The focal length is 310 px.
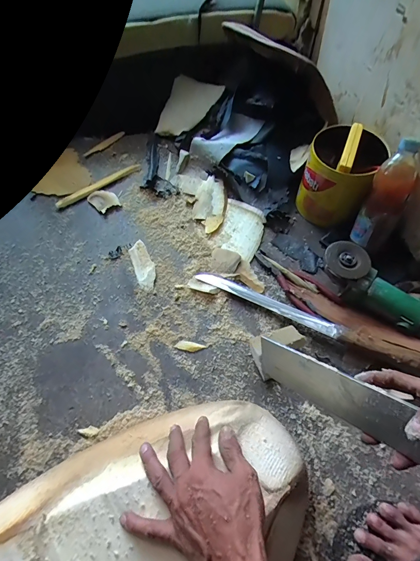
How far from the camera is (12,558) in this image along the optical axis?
1.092 feet

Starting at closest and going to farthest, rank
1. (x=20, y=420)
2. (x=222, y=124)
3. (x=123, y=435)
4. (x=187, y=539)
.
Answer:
(x=187, y=539), (x=123, y=435), (x=20, y=420), (x=222, y=124)

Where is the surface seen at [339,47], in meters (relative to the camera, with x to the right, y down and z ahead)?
(0.287, -0.518, 0.689)

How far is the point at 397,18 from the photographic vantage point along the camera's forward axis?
520 mm

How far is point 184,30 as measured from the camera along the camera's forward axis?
789 mm

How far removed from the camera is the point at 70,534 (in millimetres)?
343

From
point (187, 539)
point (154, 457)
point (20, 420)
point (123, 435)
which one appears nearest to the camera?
point (187, 539)

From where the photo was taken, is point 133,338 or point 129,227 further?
point 129,227

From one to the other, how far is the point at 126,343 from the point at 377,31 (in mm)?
739

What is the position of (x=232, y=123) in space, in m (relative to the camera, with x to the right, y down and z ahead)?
(0.061, -0.428, 0.848)

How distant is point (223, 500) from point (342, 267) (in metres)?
0.424

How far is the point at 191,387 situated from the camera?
543 mm

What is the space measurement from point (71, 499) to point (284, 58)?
78.3 centimetres

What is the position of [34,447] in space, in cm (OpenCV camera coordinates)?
(-28.4, 27.1, 50.3)

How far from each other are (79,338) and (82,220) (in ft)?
0.999

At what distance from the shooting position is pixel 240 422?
1.344 ft

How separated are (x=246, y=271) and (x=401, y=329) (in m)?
0.303

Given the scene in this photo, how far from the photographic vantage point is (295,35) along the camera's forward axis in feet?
2.947

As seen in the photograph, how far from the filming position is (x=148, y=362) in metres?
0.568

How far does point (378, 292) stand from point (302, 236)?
0.208 m

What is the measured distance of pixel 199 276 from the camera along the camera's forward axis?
0.652 meters

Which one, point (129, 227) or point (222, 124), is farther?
point (222, 124)

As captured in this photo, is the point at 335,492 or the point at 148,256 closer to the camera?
the point at 335,492
